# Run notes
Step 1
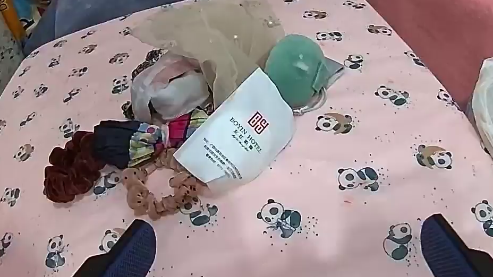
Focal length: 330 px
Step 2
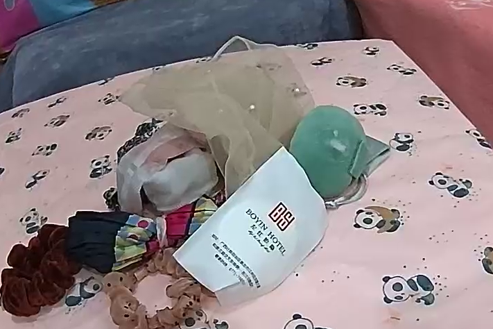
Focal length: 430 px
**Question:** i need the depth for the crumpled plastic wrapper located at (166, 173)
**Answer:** It's about 29.8 cm away.

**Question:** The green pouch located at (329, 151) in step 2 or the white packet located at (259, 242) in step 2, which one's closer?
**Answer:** I'd say the white packet.

